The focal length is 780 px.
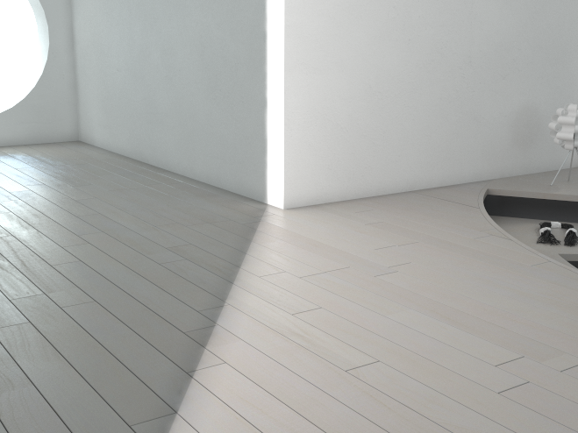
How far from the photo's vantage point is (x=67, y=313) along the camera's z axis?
273 centimetres

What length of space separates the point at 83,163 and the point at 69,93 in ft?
4.45

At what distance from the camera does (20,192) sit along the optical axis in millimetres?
4768

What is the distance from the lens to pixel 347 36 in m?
4.36

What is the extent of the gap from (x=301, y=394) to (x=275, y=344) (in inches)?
14.3

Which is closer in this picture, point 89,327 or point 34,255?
point 89,327

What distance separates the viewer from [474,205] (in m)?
4.46

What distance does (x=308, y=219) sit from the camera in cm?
411

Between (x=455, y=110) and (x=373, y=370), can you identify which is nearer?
(x=373, y=370)

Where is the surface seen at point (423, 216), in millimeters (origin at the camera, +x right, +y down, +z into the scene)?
(723, -2, 4196)

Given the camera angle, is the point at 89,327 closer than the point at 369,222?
Yes

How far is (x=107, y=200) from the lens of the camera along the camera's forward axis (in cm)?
456

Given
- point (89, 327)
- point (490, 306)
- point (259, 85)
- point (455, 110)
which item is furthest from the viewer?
point (455, 110)

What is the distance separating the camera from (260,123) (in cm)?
443

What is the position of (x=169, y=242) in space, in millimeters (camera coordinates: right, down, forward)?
(-561, 122, 3650)

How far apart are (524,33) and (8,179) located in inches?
140

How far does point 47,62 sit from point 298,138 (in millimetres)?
3380

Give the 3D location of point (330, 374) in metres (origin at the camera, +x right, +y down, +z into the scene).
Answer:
(0.12, 0.46, 2.25)

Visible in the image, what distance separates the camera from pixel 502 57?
5087 millimetres

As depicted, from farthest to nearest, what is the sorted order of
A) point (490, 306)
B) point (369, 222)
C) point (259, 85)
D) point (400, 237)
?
point (259, 85)
point (369, 222)
point (400, 237)
point (490, 306)

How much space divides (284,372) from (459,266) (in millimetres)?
1295

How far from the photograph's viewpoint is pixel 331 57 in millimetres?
4326

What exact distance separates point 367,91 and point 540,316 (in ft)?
7.03
